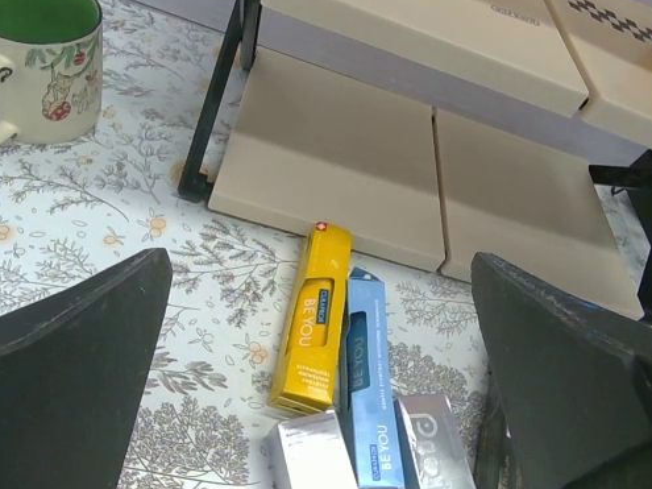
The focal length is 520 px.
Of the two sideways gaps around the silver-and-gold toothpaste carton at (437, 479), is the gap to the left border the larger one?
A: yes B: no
A
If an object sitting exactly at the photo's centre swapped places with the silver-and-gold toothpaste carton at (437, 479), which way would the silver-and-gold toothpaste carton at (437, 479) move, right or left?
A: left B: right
A
